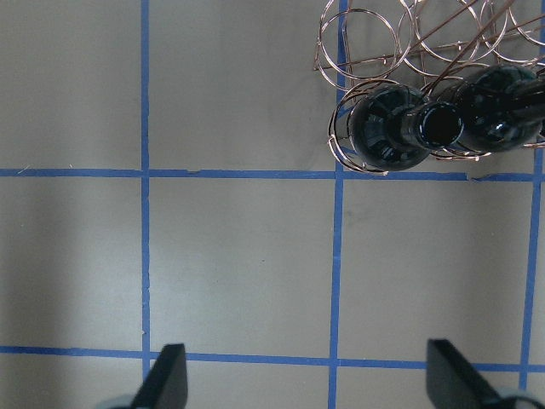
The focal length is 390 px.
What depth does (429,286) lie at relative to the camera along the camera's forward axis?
1.606ft

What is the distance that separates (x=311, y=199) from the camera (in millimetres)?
490

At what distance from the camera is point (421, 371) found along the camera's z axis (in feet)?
1.635

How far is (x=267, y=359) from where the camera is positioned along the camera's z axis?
509 mm

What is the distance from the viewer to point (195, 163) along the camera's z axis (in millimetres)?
494

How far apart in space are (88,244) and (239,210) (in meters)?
0.203

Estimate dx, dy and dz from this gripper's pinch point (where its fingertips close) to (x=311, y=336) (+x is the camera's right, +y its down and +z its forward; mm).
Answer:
(32, 113, 343)

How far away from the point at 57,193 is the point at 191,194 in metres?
0.175

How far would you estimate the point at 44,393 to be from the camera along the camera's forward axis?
0.530m

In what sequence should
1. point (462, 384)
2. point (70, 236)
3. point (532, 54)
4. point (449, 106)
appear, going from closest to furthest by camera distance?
point (462, 384) → point (449, 106) → point (532, 54) → point (70, 236)

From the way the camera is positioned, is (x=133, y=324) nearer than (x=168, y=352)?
No

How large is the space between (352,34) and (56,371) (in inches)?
22.88

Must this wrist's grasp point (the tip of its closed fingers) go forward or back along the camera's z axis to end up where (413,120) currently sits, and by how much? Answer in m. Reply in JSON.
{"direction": "forward", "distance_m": 0.084}

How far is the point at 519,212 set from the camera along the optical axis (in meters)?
0.476

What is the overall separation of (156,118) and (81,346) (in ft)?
1.040

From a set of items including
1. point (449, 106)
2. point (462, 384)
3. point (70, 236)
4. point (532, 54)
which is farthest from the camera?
point (70, 236)

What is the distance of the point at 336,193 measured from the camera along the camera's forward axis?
487 millimetres

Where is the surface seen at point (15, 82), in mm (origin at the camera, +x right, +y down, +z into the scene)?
(-334, -153, 499)

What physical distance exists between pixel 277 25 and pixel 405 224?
28.8cm

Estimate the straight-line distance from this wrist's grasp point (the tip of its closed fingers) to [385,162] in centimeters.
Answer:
21.4

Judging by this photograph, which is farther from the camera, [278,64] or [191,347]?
[191,347]

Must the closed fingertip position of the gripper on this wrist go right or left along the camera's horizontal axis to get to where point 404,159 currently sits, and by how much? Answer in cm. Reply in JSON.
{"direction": "right", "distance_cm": 9.5}

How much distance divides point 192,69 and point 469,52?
0.333 m

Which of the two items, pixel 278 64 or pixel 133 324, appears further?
pixel 133 324

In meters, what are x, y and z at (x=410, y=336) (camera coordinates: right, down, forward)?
(0.168, 0.169, 0.496)

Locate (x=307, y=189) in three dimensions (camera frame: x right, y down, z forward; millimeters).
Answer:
(37, -15, 489)

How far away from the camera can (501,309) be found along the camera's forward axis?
48.7cm
